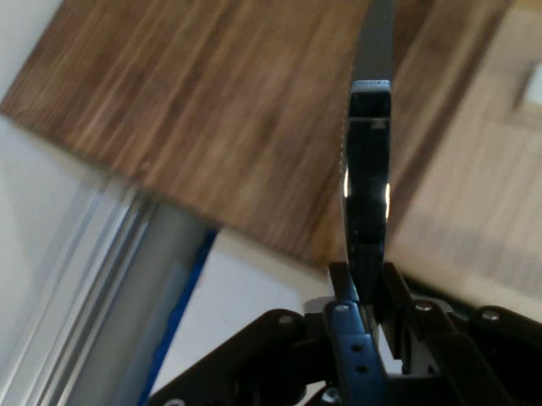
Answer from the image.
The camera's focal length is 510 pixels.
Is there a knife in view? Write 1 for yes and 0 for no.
1
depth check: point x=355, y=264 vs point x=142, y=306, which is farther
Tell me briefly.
Point x=142, y=306, it's more distant.
